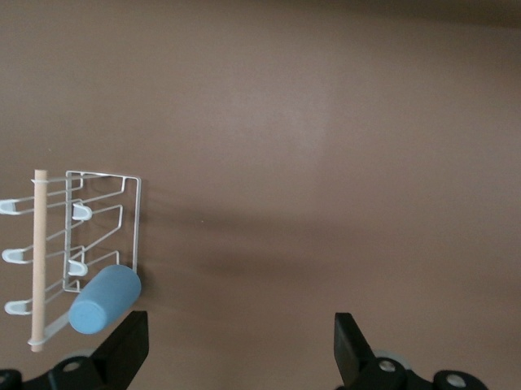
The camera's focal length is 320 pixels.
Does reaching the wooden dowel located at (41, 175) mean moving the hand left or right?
Left, that's it.
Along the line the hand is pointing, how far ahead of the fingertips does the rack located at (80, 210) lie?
0.259 m forward.
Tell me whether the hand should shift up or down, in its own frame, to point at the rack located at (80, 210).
You'd move up.
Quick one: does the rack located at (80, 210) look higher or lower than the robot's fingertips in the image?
In the image, the rack located at (80, 210) appears higher than the robot's fingertips.
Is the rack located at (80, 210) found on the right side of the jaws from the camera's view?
No
